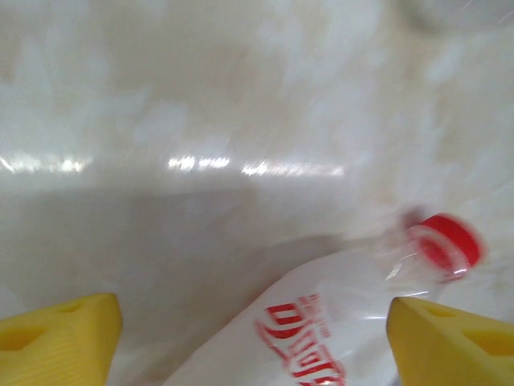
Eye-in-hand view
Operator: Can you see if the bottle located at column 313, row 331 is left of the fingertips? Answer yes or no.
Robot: no
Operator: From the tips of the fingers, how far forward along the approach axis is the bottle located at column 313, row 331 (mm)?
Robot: 17
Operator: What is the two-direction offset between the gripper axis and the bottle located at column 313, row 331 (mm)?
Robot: right 23 / down 28
